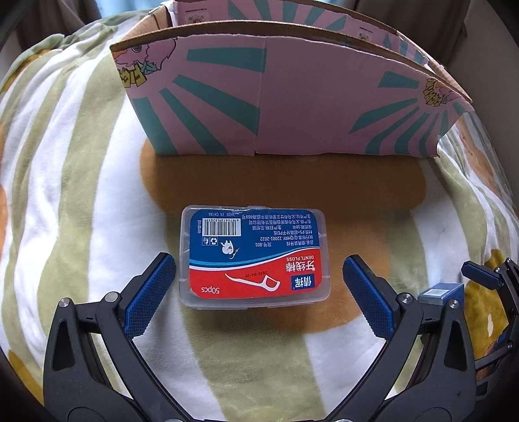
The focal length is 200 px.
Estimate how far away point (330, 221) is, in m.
0.139
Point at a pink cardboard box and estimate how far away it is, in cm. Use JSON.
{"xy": [300, 78], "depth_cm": 9.8}
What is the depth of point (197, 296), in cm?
8.5
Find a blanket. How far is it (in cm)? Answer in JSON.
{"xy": [90, 205], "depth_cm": 12.5}
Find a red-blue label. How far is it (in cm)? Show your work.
Pixel: (244, 254)
Edges: (255, 208), (255, 297)
Size in the image = 297 − 208 = 89 px
Physical size ≈ 4.5 cm
Depth = focal length × physical size ÷ size in the image = 200 × 4.5 ÷ 89 = 10.1 cm
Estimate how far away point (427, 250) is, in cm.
14.0
